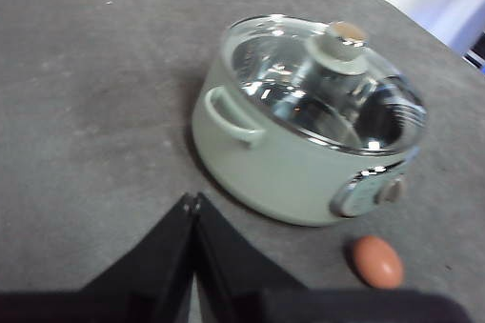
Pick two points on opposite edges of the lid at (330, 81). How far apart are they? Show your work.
Physical size ~ 23.5 cm
Endpoints: (230, 28), (422, 130)
Apparent size = sqrt((422 - 230)**2 + (130 - 28)**2) = 217 px
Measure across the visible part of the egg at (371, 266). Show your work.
Physical size ~ 4.4 cm
Endpoints: (359, 275), (394, 251)
Apparent size = sqrt((394 - 359)**2 + (275 - 251)**2) = 42 px
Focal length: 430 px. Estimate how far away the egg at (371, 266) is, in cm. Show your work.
Distance = focal length * physical size / apparent size = 430 * 4.4 / 42 = 45.0 cm
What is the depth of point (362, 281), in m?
0.457
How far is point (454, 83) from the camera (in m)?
0.854
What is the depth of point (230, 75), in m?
0.434
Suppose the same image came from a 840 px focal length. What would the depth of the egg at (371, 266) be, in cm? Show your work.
Distance = focal length * physical size / apparent size = 840 * 4.4 / 42 = 88.0 cm
